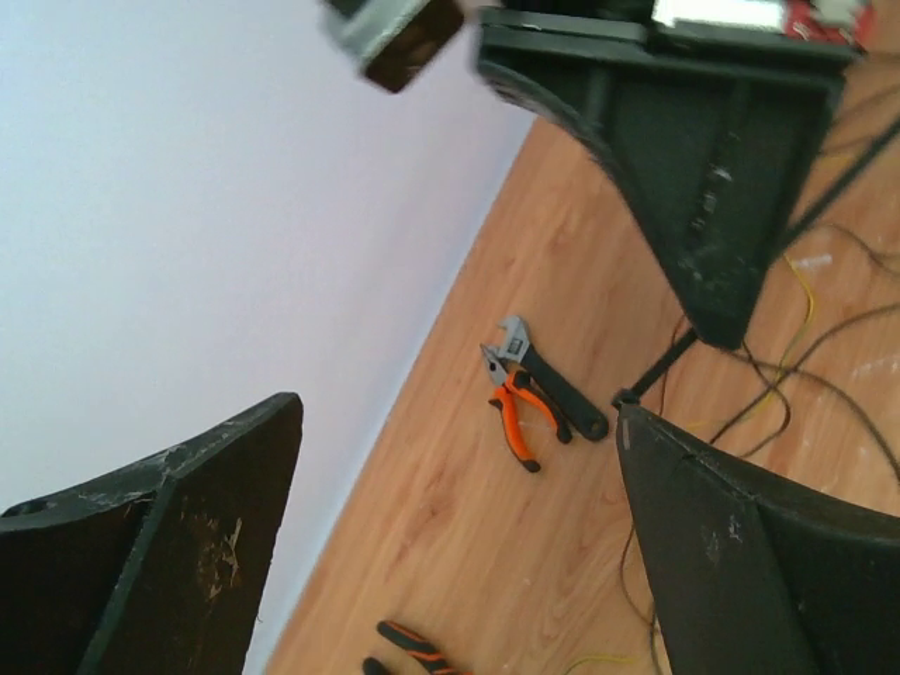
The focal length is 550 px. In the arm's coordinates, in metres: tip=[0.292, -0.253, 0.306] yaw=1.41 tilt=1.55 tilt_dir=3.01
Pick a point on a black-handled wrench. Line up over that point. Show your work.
Black-handled wrench: pixel (516, 348)
Going straight down, the gripper lands at: (824, 600)
Error right in the image ≈ -0.189 m
Error up in the image ≈ 0.262 m
Image right, in the arm's axes = (cos(yaw), sin(yaw)) = (cos(1.41), sin(1.41)) = (0.160, 0.987)
Image up, in the arm's axes = (-sin(yaw), cos(yaw)) = (-0.987, 0.160)
Move = error right × image right + error up × image up = -0.189 × (0.160, 0.987) + 0.262 × (-0.987, 0.160) = (-0.289, -0.145) m
New position = tip + move = (0.292, -0.253) + (-0.289, -0.145) = (0.003, -0.398) m
Distance to move = √((-0.289)² + (-0.145)²) = 0.323 m
Lined up before the move (within 0.02 m)? 0.323 ≥ 0.02, so no
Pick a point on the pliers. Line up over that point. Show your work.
Pliers: pixel (511, 383)
Going straight down, the gripper lands at: (824, 600)
Error right in the image ≈ -0.190 m
Error up in the image ≈ 0.214 m
Image right, in the arm's axes = (cos(yaw), sin(yaw)) = (cos(1.41), sin(1.41)) = (0.160, 0.987)
Image up, in the arm's axes = (-sin(yaw), cos(yaw)) = (-0.987, 0.160)
Move = error right × image right + error up × image up = -0.190 × (0.160, 0.987) + 0.214 × (-0.987, 0.160) = (-0.242, -0.153) m
New position = tip + move = (0.292, -0.253) + (-0.242, -0.153) = (0.050, -0.406) m
Distance to move = √((-0.242)² + (-0.153)²) = 0.286 m
Lined up before the move (within 0.02 m)? 0.286 ≥ 0.02, so no
